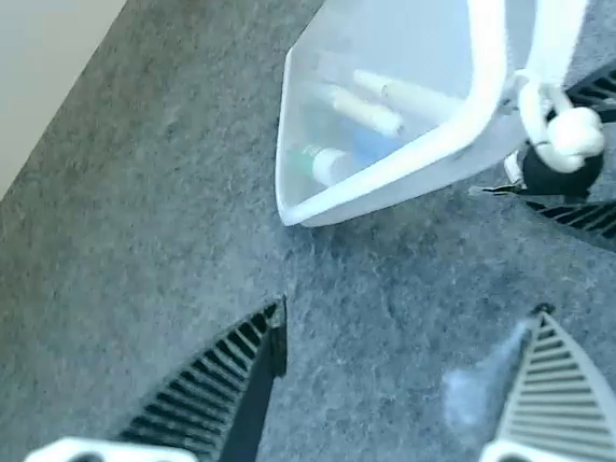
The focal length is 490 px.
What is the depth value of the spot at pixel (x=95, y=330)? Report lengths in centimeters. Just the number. 38.2
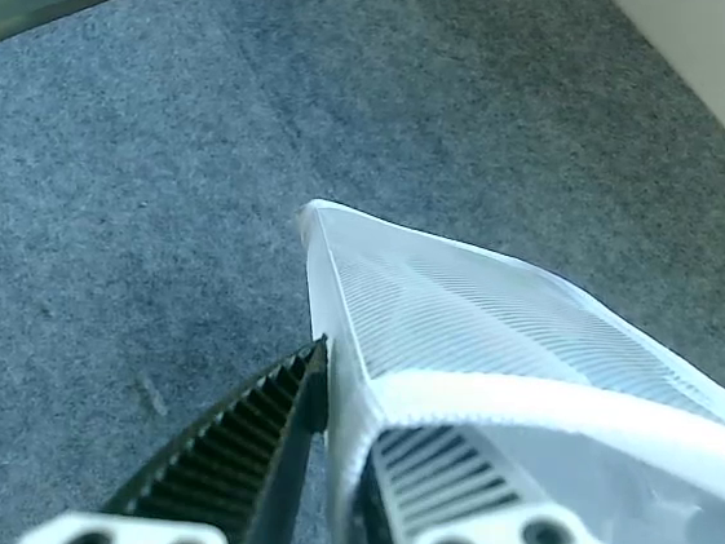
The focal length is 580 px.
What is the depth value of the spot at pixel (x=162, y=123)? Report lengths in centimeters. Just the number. 40.0
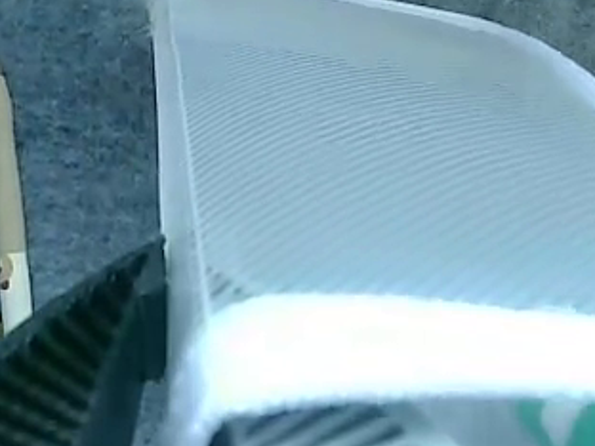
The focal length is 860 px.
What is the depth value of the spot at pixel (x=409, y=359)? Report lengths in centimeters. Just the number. 10.0
